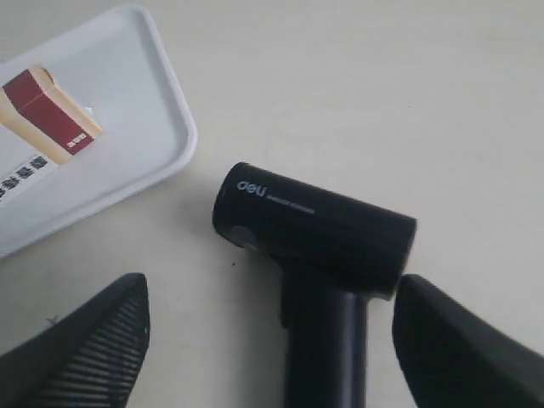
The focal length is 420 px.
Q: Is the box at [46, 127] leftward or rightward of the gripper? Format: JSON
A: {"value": "left"}
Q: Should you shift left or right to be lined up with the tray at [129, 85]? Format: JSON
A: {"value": "left"}
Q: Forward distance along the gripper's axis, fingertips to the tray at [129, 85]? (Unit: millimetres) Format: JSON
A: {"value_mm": 248}
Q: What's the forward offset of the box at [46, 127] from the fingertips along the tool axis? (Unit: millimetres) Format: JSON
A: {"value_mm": 184}
